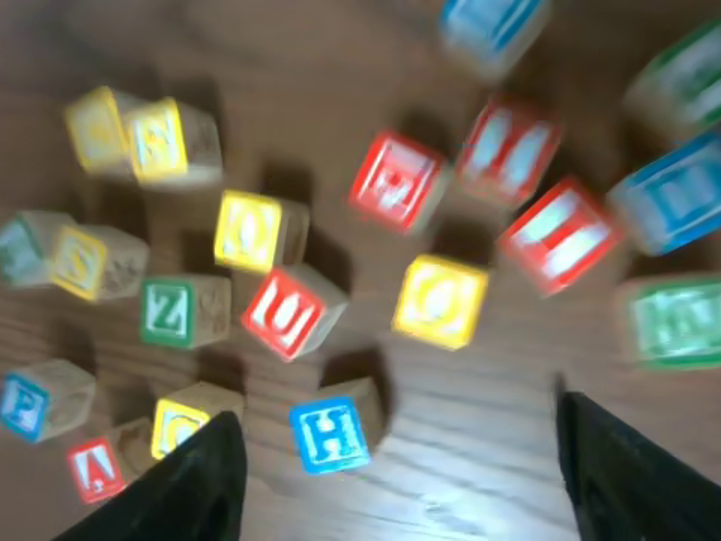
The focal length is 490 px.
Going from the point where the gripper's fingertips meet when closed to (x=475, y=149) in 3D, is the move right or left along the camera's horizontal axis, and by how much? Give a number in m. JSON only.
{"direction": "right", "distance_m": 0.039}

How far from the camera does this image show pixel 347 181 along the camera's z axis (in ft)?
0.765

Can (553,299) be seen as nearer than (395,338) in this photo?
Yes

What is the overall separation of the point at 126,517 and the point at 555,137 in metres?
0.170

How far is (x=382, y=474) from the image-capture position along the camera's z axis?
0.766 feet

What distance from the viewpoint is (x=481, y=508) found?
0.219 m

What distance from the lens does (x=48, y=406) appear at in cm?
26.1

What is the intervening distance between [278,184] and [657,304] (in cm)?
17.4

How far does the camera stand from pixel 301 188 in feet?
0.791

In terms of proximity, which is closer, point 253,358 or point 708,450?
point 708,450

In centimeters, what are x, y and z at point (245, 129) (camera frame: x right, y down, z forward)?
(-5.8, -7.1, 25.0)

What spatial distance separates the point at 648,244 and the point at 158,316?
21.2 cm

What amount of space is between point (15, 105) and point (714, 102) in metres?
0.358

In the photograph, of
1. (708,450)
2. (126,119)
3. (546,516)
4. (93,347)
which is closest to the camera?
(708,450)

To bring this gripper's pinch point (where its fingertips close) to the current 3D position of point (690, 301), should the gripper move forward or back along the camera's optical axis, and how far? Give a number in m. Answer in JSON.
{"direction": "forward", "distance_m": 0.067}

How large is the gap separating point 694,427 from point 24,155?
0.377 m

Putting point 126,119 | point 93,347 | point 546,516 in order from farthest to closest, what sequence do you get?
point 93,347 > point 126,119 > point 546,516

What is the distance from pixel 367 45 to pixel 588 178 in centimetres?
11.7

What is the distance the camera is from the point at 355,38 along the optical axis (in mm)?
229

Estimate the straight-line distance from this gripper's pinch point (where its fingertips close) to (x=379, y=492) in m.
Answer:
0.157

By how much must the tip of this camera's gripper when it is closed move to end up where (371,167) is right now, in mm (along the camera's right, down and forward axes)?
(0, -76, 103)

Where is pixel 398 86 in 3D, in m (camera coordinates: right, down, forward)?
(0.018, -0.085, 0.223)

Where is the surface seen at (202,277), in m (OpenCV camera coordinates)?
(-0.077, 0.003, 0.242)

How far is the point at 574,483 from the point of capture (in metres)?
0.087

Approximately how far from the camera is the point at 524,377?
0.210 metres

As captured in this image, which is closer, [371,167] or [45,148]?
[371,167]

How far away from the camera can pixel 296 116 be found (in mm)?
240
